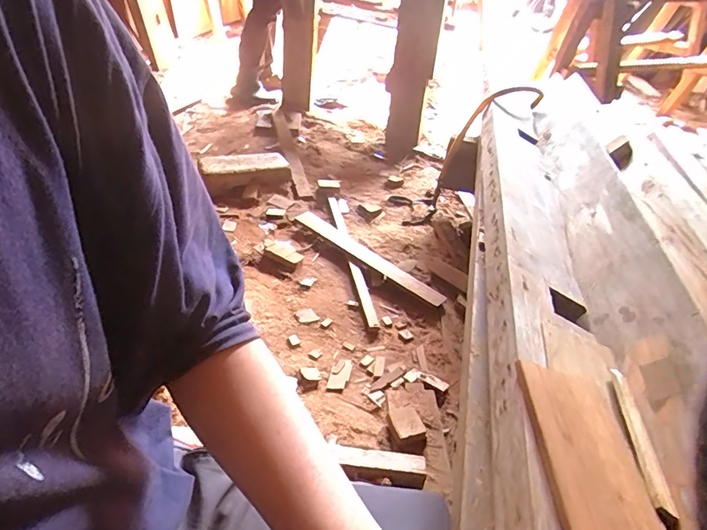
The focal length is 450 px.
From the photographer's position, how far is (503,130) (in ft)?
3.826

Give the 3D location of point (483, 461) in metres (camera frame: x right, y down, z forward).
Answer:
(0.135, 0.204, 0.469)

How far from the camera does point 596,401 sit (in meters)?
0.491

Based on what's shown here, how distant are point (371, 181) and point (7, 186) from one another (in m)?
1.443

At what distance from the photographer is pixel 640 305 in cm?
59.7

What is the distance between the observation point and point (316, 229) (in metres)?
1.325

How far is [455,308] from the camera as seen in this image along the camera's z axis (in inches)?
43.27

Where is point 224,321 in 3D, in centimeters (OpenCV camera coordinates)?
(-10.2, 4.5, 35.8)

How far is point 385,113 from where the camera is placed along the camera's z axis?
5.954 ft

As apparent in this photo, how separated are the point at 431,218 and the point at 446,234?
4.46 inches

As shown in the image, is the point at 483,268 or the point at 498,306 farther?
the point at 483,268

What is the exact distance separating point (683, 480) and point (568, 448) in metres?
0.127

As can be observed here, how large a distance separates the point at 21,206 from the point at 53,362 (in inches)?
3.14

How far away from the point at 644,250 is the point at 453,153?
72.3 centimetres

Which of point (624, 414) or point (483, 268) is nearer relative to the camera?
point (624, 414)

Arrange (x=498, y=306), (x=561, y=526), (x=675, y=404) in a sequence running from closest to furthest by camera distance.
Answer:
1. (x=561, y=526)
2. (x=675, y=404)
3. (x=498, y=306)

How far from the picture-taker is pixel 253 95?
6.836 feet

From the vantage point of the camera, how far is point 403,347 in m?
0.986

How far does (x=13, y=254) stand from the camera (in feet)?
0.635

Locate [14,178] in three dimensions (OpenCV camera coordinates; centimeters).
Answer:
(-14.5, -3.7, 19.4)

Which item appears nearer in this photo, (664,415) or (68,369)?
(68,369)

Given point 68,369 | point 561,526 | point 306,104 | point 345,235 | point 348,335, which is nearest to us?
point 68,369

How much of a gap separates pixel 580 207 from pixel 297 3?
60.60 inches
